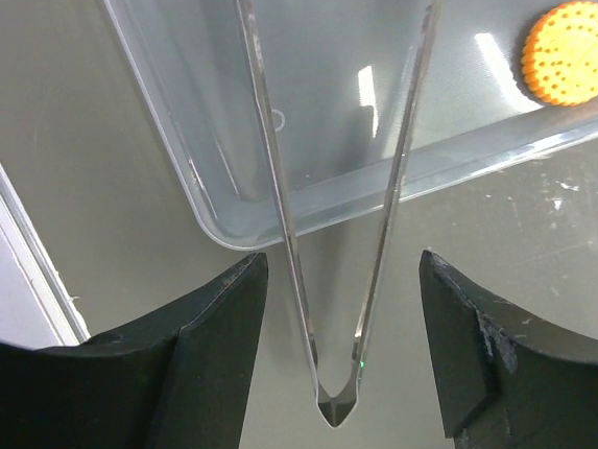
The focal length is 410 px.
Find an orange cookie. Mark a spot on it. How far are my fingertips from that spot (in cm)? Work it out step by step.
Where the fingertips would meet: pixel (341, 264), depth ~ 14.9 cm
Orange cookie: pixel (574, 48), depth ~ 19.4 cm
Forward = object depth - fingertip depth = 19.4 - 14.9 = 4.5 cm
Right of the fingertips ~ 11.2 cm
Down from the fingertips ~ -9.7 cm
Straight-line distance = sqrt(forward**2 + right**2 + down**2) = sqrt(4.5**2 + 11.2**2 + (-9.7)**2) = 15.5 cm
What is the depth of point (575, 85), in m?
0.198
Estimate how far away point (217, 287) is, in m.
0.108
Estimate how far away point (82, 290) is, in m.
0.226
